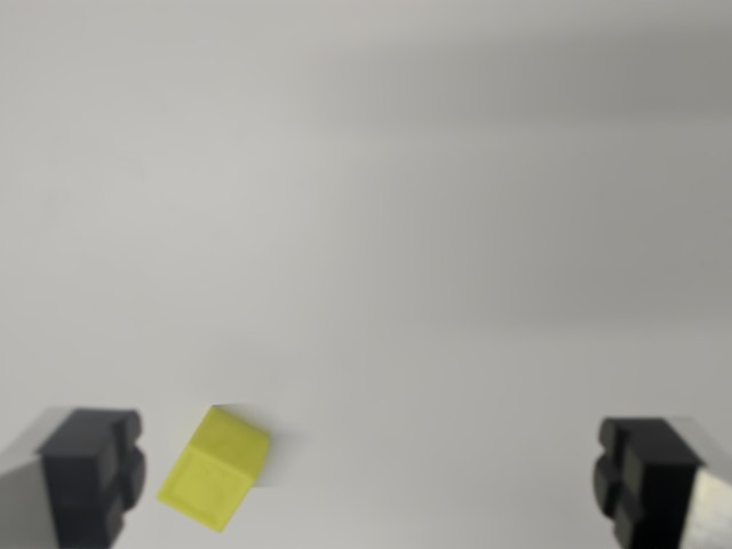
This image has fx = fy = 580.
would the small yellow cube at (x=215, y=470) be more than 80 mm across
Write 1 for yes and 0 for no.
0
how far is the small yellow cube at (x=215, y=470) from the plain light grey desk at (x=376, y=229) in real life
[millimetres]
206 mm
